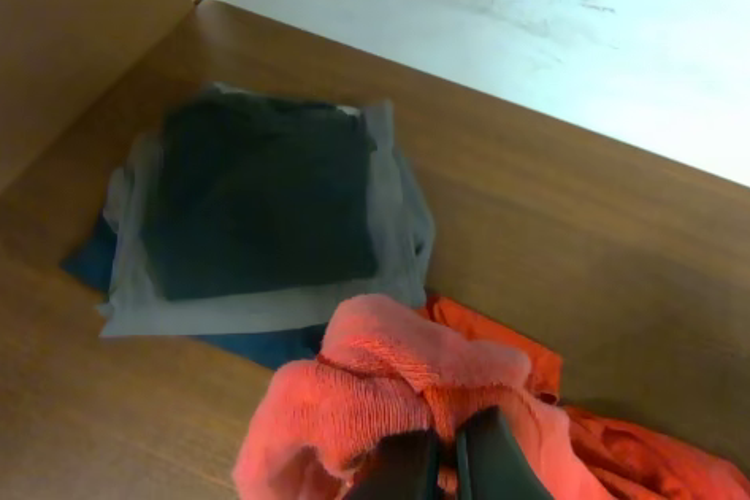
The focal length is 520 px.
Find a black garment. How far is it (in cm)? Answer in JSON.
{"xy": [256, 216], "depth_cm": 43.9}
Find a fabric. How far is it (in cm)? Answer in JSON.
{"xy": [647, 467], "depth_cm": 42.9}
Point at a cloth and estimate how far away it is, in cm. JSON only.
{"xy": [400, 378], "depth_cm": 8.8}
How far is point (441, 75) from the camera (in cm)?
69.5
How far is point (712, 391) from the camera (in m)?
0.511
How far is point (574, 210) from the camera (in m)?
0.607
